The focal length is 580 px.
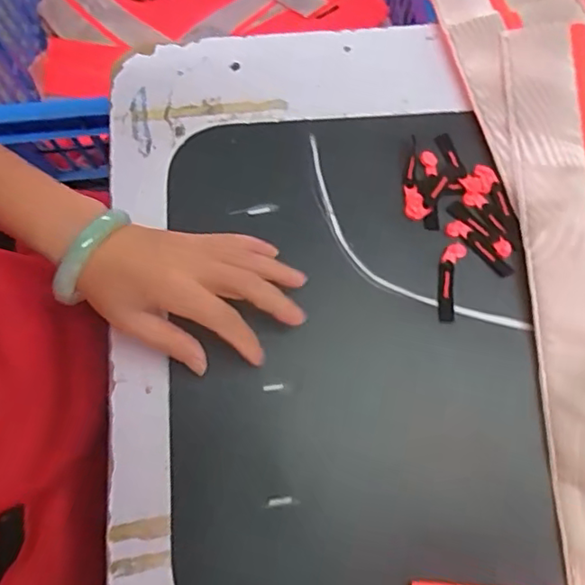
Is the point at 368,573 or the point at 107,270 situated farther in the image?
the point at 368,573

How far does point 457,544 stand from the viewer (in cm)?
42.7

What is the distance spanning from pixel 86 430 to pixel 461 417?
0.28m

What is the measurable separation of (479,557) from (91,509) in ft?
0.94

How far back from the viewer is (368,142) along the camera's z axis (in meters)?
0.48

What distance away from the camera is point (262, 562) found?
427 millimetres

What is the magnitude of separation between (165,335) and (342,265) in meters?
0.15

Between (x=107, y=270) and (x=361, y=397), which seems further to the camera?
(x=361, y=397)

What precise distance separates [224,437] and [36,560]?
158mm

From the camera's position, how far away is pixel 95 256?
1.263 ft

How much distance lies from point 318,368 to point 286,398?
0.108 ft

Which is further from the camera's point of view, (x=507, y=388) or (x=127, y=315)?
(x=507, y=388)

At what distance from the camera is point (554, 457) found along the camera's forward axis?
17.29 inches

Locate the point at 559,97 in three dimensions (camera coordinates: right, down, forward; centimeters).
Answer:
(22.7, -16.5, 46.5)

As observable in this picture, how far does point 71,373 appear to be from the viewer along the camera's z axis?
0.44 meters

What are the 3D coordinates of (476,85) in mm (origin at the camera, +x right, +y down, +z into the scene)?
(161, -181, 480)

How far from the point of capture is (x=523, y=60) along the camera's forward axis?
47.6 centimetres

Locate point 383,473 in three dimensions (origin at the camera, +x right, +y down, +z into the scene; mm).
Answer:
(67, 130, 442)

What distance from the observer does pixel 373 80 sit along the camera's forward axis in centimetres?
49.7

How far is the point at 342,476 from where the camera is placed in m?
0.44

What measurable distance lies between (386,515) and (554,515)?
0.12 meters
